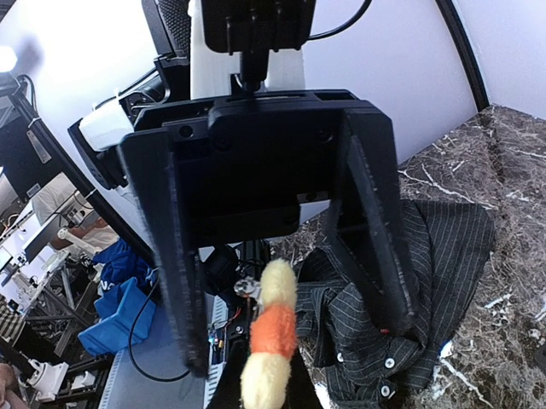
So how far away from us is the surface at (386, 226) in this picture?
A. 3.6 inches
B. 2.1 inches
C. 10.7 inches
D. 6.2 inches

A

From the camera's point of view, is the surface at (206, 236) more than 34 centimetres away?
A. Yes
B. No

B

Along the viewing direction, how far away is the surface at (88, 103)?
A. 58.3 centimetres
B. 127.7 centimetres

A

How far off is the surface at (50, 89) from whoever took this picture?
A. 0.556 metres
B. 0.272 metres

A

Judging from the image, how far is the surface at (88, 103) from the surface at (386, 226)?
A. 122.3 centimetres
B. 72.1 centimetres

B

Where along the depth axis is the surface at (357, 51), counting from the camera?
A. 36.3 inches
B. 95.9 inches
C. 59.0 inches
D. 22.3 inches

D

